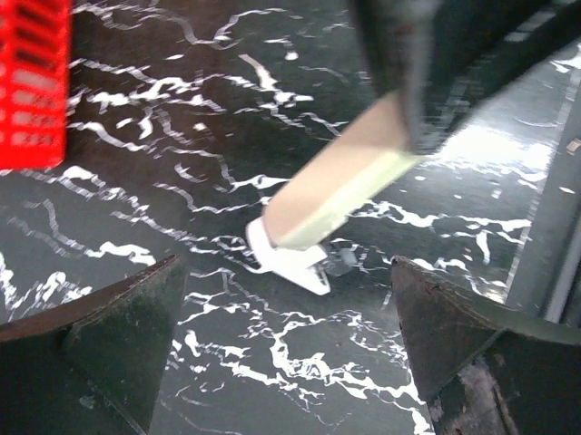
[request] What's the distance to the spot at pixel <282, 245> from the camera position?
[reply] roughly 17.6cm
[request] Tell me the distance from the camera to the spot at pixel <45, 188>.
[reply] roughly 31.5cm
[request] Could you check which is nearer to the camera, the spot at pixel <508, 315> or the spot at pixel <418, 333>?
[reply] the spot at pixel <508, 315>
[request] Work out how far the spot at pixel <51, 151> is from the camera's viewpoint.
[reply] roughly 28.3cm
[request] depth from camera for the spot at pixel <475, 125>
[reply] roughly 25.0cm
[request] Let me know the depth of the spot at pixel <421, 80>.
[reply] roughly 9.8cm
